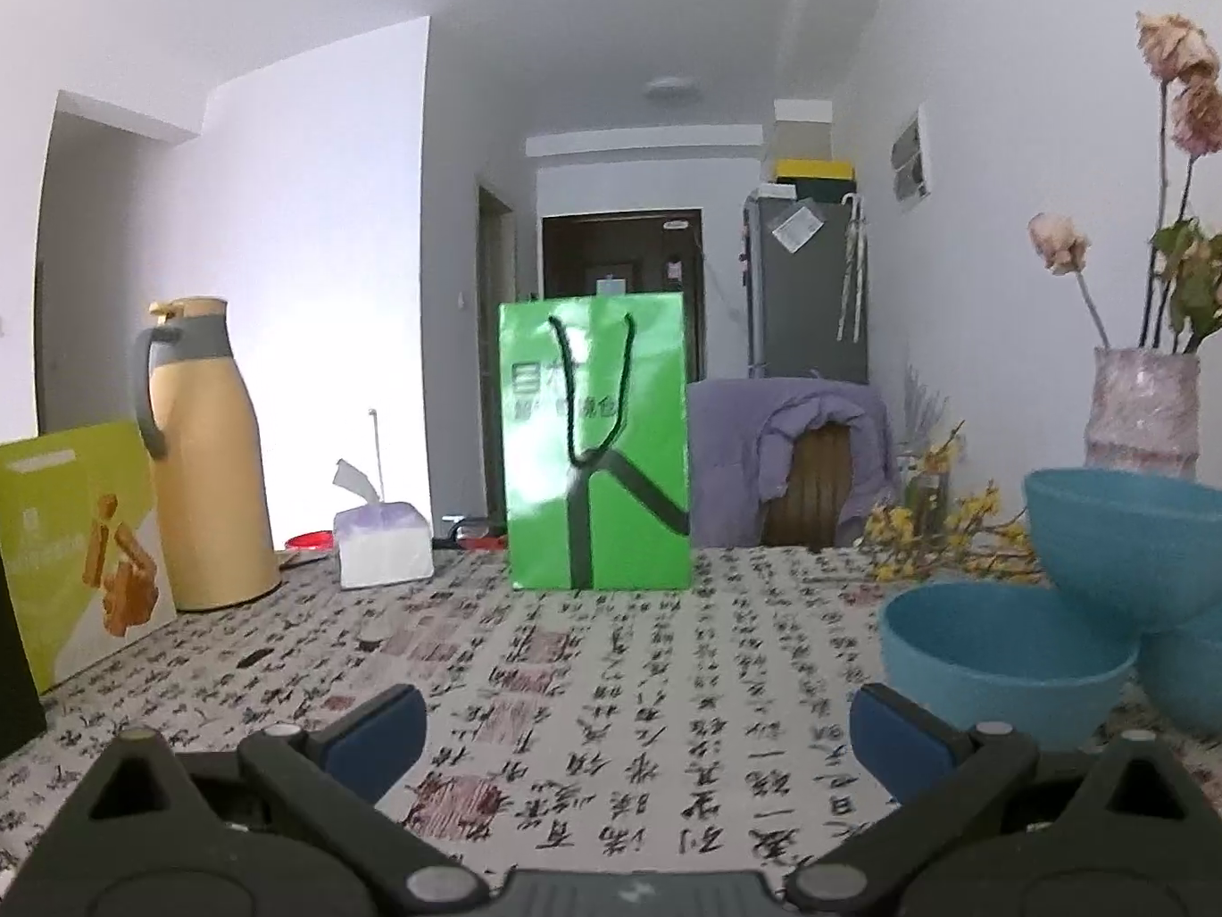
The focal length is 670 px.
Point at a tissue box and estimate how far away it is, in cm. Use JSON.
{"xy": [386, 540], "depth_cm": 68.5}
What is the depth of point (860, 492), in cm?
127.6
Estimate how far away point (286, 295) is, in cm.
285.5
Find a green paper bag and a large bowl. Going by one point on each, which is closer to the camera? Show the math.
Green paper bag: pixel (594, 371), depth ~ 62.9 cm
Large bowl: pixel (1149, 548), depth ~ 26.0 cm
Comparison: 26.0 < 62.9
Answer: large bowl
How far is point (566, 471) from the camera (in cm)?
65.0
